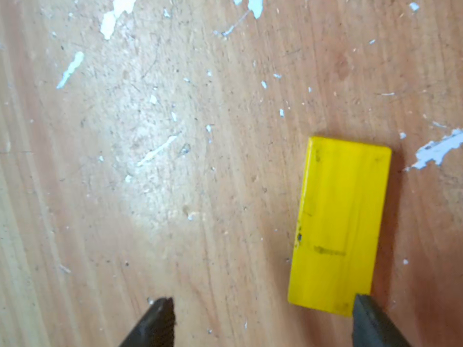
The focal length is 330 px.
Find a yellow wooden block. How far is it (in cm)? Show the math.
Position in the image: (347, 167)
Opposite edges: (325, 310), (351, 142)
Span in pixels = √((351 - 325)² + (310 - 142)²) = 170 px
Physical span ≈ 6.0 cm
Depth = focal length × physical span / span in pixels = 330 × 6.0 / 170 = 11.6 cm
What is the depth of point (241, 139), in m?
0.137
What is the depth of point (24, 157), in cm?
15.3
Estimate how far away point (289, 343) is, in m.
0.140
